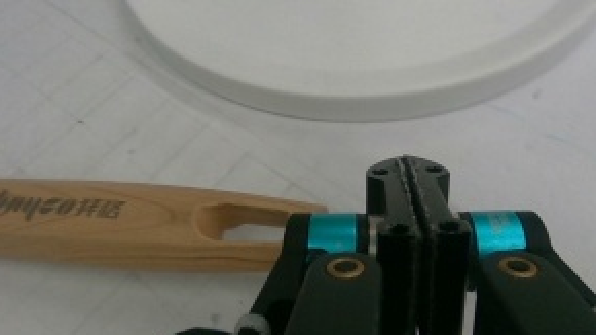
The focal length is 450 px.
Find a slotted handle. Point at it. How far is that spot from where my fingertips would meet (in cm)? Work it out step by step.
Where the fingertips would meet: at (392, 206), depth ≈ 11.2 cm
Slotted handle: at (77, 220), depth ≈ 11.3 cm
Ahead = object depth - fingertip depth = 11.3 - 11.2 = 0.1 cm
Right of the fingertips ≈ -8.0 cm
Down from the fingertips ≈ 0.4 cm
Straight-line distance = √(ahead² + right² + down²) = √(0.1² + (-8.0)² + 0.4²) = 8.0 cm
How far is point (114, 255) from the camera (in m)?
0.113
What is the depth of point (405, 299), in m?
0.075
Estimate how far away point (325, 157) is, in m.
0.139
